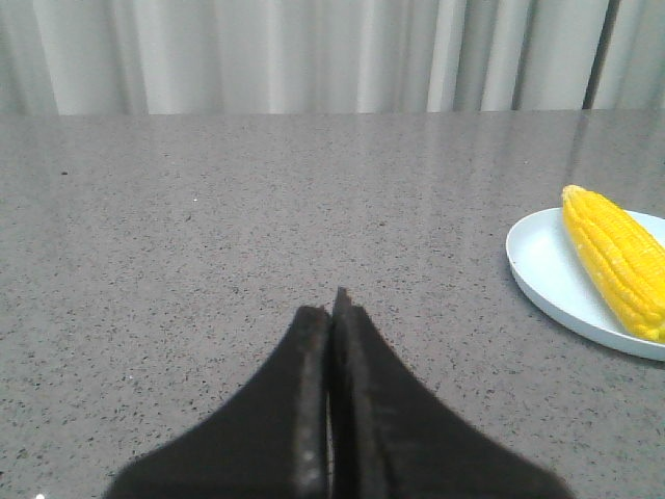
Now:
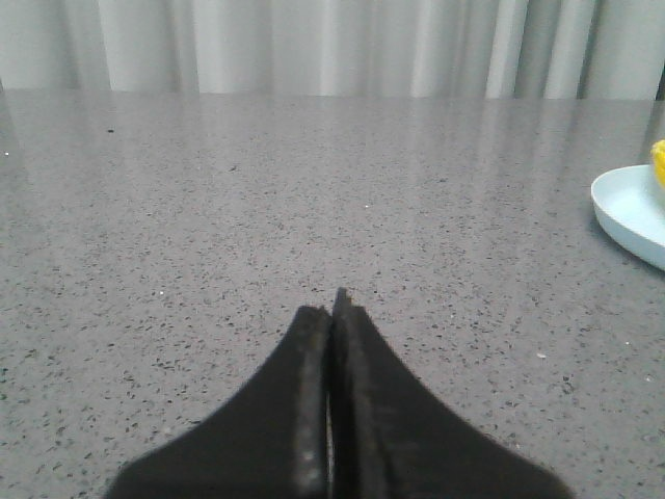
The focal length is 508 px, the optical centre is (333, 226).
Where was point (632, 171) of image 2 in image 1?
[546, 213]
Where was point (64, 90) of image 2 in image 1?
[10, 114]
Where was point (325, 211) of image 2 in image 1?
[275, 266]
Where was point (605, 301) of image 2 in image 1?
[511, 358]
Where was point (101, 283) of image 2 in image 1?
[72, 367]
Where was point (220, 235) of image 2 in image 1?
[179, 302]
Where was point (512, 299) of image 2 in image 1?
[435, 361]
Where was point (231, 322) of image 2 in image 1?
[193, 404]
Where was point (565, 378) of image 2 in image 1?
hidden
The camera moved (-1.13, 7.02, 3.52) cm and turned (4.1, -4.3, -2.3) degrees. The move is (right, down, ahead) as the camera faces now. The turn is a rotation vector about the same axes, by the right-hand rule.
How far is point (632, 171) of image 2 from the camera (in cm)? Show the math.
Match in image 1: (546, 213)
Lens distortion: small
With the camera's turn undone = (546, 213) rotated by (-4.1, 4.3, 2.3) degrees = (592, 259)
Parallax in y = 259 - 171 = 88 px
Pixels from centre = 259 - 226 = 33 px
Depth = (focal length * move down - pixels from centre * move ahead) / parallax = (508 * 7.02 - 33 * 3.52) / 88 = (3566.16 - 116.16) / 88 = 3450 / 88 = 39.2 cm
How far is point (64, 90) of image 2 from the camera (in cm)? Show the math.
Match in image 1: (10, 114)
Lens distortion: small
With the camera's turn undone = (10, 114) rotated by (-4.1, 4.3, 2.3) degrees = (69, 144)
Parallax in y = 144 - 90 = 54 px
Pixels from centre = 144 - 226 = -82 px
Depth = (focal length * move down - pixels from centre * move ahead) / parallax = (508 * 7.02 - (-82) * 3.52) / 54 = (3566.16 - (-288.64)) / 54 = 3854.8 / 54 = 71.4 cm
